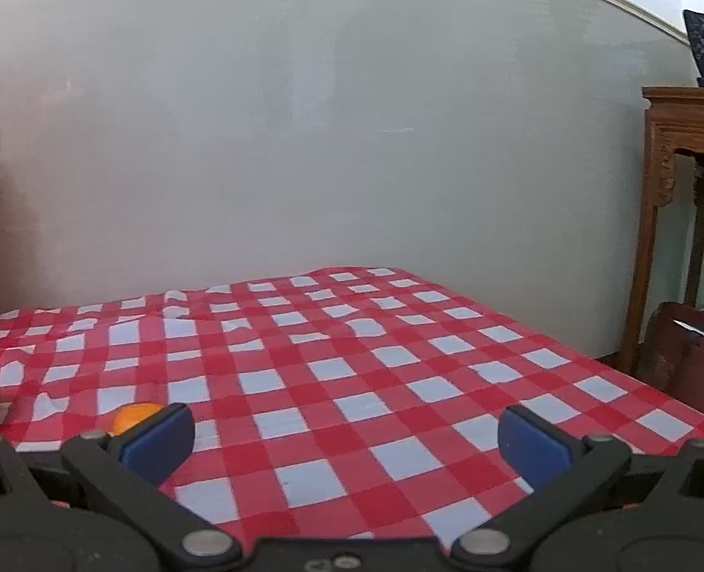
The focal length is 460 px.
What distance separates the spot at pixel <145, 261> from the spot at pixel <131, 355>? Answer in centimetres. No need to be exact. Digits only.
21
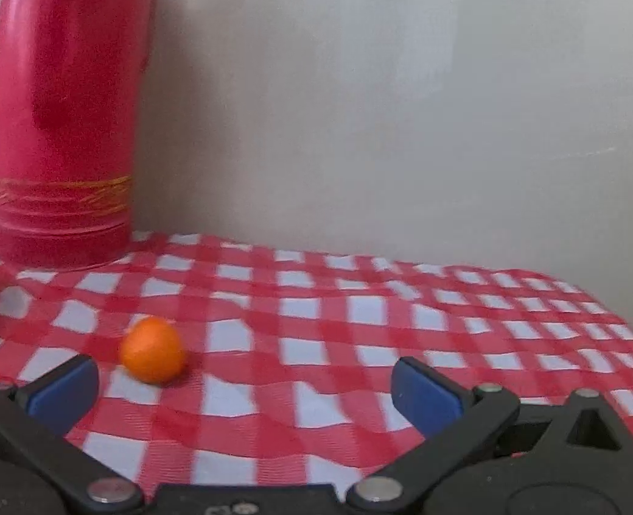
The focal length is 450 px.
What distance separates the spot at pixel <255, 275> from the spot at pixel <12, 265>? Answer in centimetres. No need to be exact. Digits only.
22
